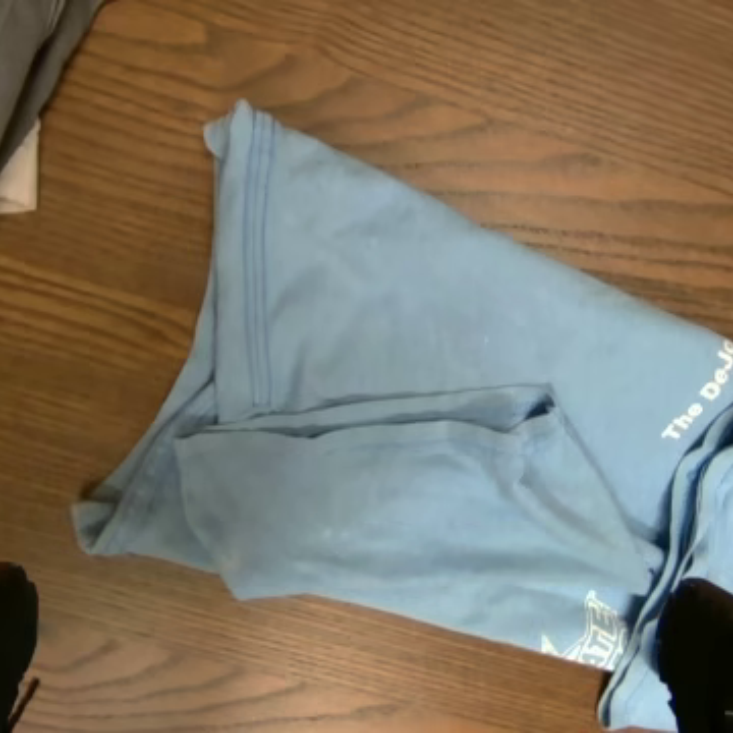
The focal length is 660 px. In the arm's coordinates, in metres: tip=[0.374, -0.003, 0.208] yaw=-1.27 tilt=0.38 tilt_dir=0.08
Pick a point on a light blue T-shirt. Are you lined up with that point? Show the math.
Light blue T-shirt: at (461, 446)
Spot straight below the gripper: (311, 403)
Offset right in the picture ≈ 0.068 m
Offset up in the picture ≈ -0.020 m
Picture right, in the arm's axes = (cos(yaw), sin(yaw)) = (cos(-1.27), sin(-1.27)) = (0.296, -0.955)
Picture up, in the arm's axes = (-sin(yaw), cos(yaw)) = (0.955, 0.296)
Move = offset right × picture right + offset up × picture up = 0.068 × (0.296, -0.955) + (-0.020) × (0.955, 0.296) = (0.001, -0.071) m
New position = tip + move = (0.374, -0.003) + (0.001, -0.071) = (0.375, -0.074) m
Length of the move = √(0.001² + (-0.071)²) = 0.071 m
Lined up (within 0.02 m)? 0.071 ≥ 0.02, so no
